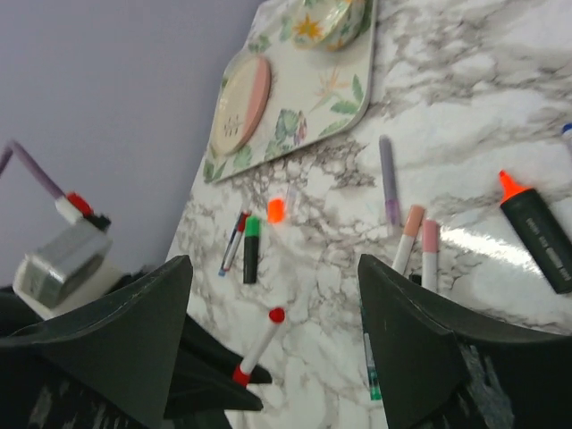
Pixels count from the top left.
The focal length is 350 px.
Give the lateral move that would center the gripper on the black highlighter near [527, 212]. Tell me briefly.
Should be 7 in to the right.
Relative to the gripper, is the orange cap near [511, 187] on the left? Answer yes or no.
No.
Teleop check — nudging the hand 8 in forward, would it still be short of the white pen near [416, 212]? Answer yes or no.
No.
Give me the side offset to the white pen near [416, 212], measured from the fingertips. Tell me briefly.
Estimate: 5 in to the right.
